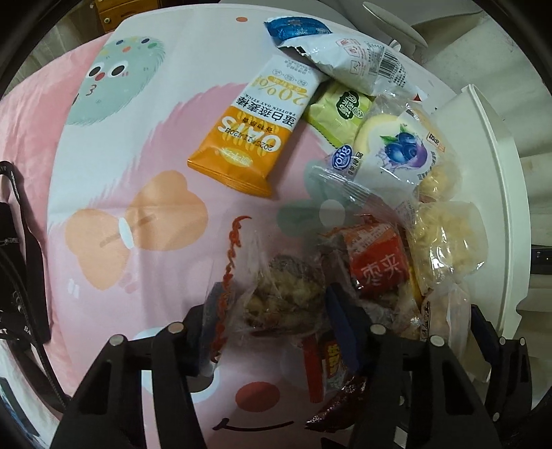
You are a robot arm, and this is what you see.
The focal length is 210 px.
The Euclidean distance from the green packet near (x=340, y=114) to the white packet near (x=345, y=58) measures 1.7 in.
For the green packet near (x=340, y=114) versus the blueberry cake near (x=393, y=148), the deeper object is the green packet.
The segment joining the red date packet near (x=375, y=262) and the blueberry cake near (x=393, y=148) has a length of 2.8 in.
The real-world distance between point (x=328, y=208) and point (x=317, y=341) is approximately 3.5 in.
